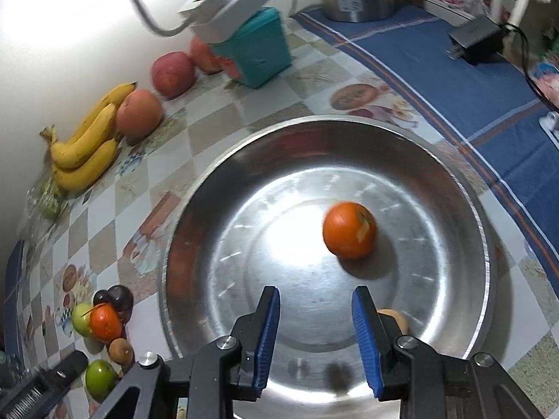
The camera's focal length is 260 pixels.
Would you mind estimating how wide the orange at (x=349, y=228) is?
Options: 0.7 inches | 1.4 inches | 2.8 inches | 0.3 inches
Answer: 1.4 inches
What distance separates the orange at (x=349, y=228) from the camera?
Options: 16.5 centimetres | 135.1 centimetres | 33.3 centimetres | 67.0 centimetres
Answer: 16.5 centimetres
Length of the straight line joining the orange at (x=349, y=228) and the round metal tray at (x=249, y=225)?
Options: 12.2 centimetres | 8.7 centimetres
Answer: 8.7 centimetres
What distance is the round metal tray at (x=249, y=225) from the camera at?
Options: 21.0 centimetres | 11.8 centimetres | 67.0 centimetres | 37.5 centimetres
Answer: 21.0 centimetres
